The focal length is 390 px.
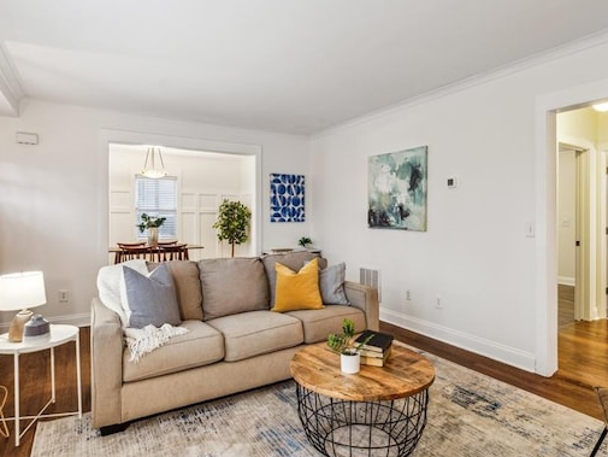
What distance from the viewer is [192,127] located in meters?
5.14

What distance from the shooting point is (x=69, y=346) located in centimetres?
390

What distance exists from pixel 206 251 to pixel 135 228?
1385 mm

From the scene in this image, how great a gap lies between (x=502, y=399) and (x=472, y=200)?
1.74m

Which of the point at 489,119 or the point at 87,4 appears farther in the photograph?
the point at 489,119

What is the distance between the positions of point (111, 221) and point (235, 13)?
562 centimetres

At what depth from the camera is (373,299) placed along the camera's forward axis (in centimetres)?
339

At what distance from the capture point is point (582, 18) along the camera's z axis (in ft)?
7.98

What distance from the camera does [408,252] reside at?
14.2 feet

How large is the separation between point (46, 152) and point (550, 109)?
16.3ft

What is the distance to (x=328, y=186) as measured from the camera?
571 centimetres

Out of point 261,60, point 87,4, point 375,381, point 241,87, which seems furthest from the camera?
point 241,87

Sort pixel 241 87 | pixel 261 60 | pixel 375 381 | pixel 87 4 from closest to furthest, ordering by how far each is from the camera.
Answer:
1. pixel 375 381
2. pixel 87 4
3. pixel 261 60
4. pixel 241 87

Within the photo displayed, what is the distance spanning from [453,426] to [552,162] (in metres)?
2.16

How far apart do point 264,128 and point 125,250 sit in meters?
2.53

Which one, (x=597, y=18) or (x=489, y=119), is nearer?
(x=597, y=18)

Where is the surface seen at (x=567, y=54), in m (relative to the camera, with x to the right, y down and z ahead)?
(2.00, -1.32, 2.84)

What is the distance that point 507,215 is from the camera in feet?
10.9

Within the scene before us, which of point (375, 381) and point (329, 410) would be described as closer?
point (375, 381)

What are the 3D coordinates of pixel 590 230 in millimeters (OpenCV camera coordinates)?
(3526, 26, 4653)

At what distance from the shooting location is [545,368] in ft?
9.96

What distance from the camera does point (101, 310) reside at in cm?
258

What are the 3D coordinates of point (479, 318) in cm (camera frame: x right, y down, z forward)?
(164, 84, 358)
